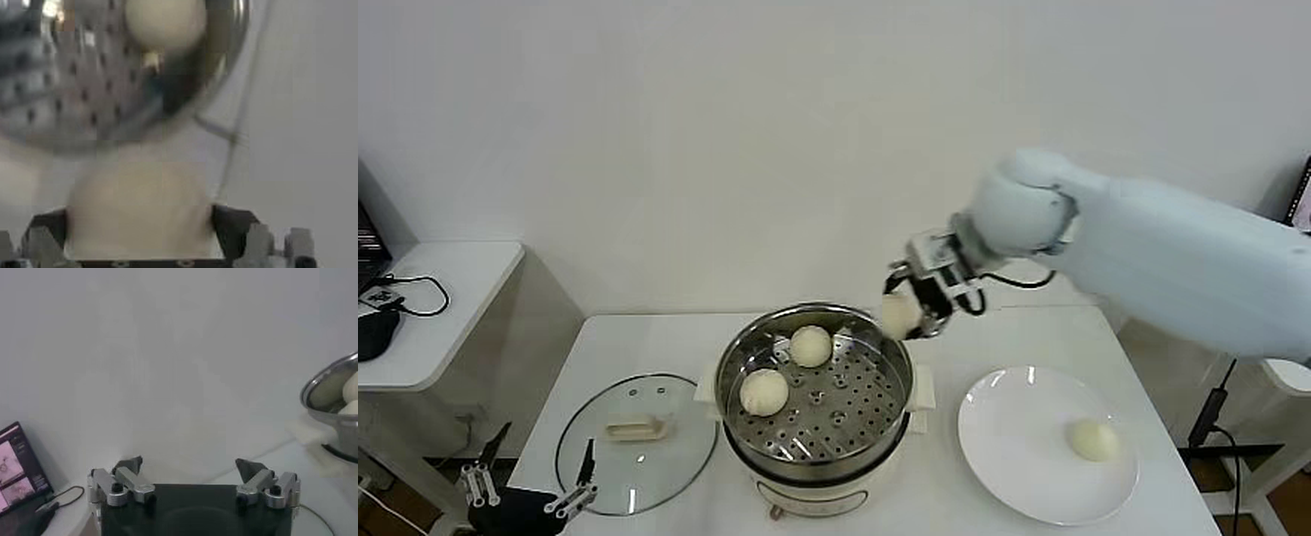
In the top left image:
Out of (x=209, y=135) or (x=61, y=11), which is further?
(x=209, y=135)

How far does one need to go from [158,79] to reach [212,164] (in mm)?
248

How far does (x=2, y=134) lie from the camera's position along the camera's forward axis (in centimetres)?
28.1

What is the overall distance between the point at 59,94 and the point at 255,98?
36.0cm

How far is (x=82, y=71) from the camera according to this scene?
38.3 cm

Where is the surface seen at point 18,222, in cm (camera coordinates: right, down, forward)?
(-17.7, 9.7, 47.8)

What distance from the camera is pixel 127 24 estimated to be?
16.00 inches

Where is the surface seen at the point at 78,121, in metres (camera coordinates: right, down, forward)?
(-0.087, -0.010, 0.376)

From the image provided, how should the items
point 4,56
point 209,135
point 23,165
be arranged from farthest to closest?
point 209,135 > point 4,56 > point 23,165

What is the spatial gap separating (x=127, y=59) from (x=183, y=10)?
2.63 inches

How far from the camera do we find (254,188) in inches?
24.04

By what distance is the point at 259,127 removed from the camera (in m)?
0.645

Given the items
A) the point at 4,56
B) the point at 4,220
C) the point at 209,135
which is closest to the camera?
the point at 4,56

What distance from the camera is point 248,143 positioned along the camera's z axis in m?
0.647

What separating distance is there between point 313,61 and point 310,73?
0.049ft

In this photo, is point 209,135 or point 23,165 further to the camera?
point 209,135

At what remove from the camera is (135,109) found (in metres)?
0.404

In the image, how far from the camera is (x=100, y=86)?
0.393 meters

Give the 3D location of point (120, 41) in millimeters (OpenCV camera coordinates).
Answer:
(-55, -85, 407)

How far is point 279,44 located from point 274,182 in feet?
0.683

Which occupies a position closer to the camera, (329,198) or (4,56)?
(4,56)

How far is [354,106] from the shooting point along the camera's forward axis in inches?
21.21
